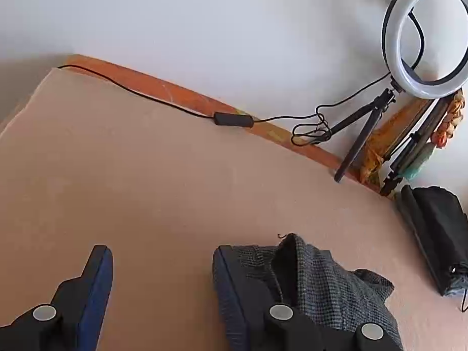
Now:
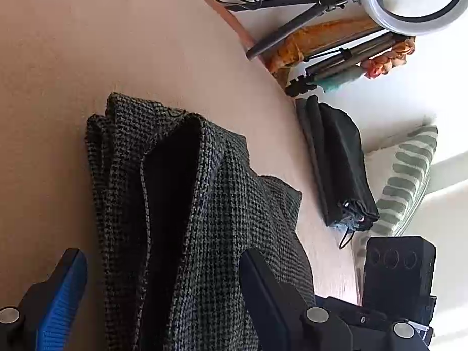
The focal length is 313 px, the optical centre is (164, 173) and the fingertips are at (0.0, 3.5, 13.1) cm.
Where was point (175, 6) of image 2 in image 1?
[266, 168]
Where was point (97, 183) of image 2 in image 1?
[224, 310]
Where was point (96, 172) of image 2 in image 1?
[223, 303]
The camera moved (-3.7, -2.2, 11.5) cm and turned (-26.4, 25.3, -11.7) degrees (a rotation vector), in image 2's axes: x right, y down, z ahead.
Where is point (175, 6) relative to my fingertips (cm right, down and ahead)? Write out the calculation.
In image 1: (266, 168)
Lens distortion: too large to triangulate
Estimated depth ≈ 29.5 cm
Right of the camera ≈ 1.1 cm
Down from the camera ≈ -17.6 cm
From the fingertips = (right, down, depth) − fingertips = (1.1, -17.6, 29.5) − (0.0, 3.5, 13.1) = (1.1, -21.1, 16.4) cm
Would closing now pinch that exact spot? no
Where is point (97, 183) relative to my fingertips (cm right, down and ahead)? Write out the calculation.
In image 1: (224, 310)
Lens distortion: too large to triangulate
Estimated depth ≈ 14.1 cm
Right of the camera = (x − centre x) × depth / focal length = (97 − 164) × 14.1 / 313 = -3.0 cm
Down from the camera = (y − centre y) × depth / focal length = (183 − 173) × 14.1 / 313 = 0.5 cm
From the fingertips = (right, down, depth) − fingertips = (-3.0, 0.5, 14.1) − (0.0, 3.5, 13.1) = (-3.0, -3.0, 1.0) cm
Would closing now pinch that exact spot? no
